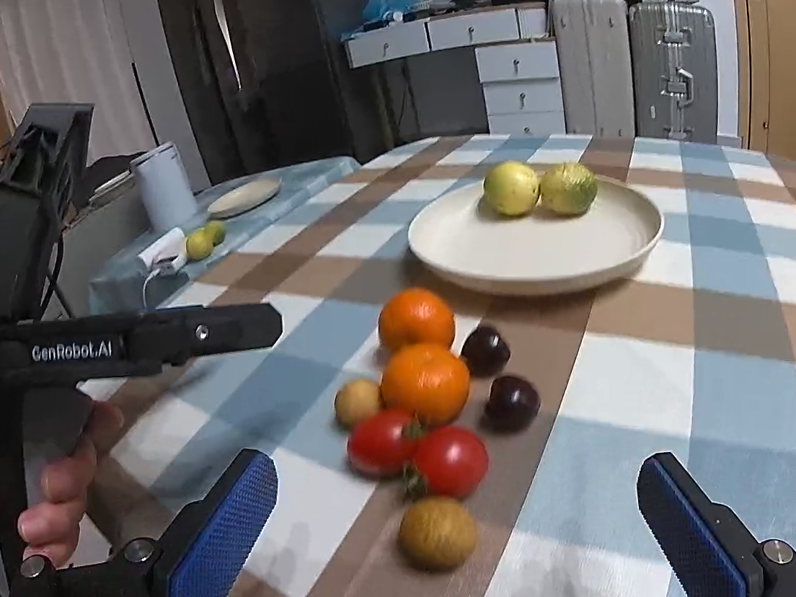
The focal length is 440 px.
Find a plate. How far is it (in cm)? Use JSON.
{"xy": [249, 195], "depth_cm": 99.8}
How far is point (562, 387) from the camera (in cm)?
23.6
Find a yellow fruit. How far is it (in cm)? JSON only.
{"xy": [357, 401], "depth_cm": 22.3}
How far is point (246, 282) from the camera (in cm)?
41.6
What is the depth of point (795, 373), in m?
0.206
